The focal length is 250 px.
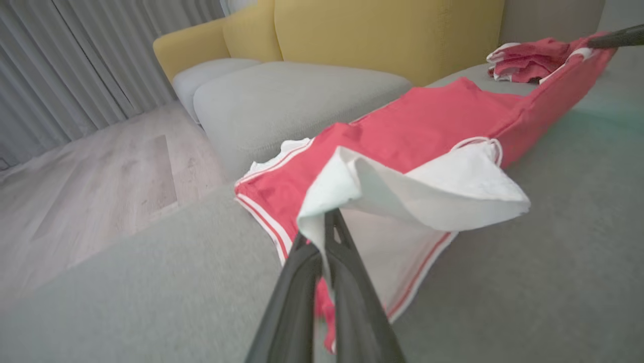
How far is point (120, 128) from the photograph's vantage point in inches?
98.56

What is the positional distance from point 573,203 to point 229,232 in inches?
12.81

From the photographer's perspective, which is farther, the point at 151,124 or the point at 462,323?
the point at 151,124

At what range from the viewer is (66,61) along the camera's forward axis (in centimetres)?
235.2

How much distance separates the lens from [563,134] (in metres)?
0.27

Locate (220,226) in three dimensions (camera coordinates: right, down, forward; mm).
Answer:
(-117, 39, 280)

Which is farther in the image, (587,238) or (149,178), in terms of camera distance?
(149,178)

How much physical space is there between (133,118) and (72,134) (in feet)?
2.22

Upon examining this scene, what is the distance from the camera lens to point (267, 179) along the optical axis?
32.1 cm

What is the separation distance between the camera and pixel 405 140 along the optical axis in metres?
0.32

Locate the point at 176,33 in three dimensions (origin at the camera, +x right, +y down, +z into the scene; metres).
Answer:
(-1.334, -1.451, 2.184)

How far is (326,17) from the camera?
0.98 metres

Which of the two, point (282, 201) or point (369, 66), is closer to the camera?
point (282, 201)

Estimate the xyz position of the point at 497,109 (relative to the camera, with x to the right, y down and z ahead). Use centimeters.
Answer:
(24.0, -11.4, 33.0)

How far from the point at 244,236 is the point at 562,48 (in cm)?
53.5

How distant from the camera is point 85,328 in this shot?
0.698 feet

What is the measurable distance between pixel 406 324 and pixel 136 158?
2024 mm

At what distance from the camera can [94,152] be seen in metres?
2.03

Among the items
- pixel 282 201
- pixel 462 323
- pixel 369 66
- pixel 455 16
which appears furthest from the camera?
pixel 369 66

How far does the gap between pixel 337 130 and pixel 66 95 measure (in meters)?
3.57

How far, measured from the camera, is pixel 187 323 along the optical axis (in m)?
0.19

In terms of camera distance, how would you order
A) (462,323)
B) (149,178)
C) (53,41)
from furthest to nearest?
(53,41) → (149,178) → (462,323)

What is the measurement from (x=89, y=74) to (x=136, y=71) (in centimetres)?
43.8
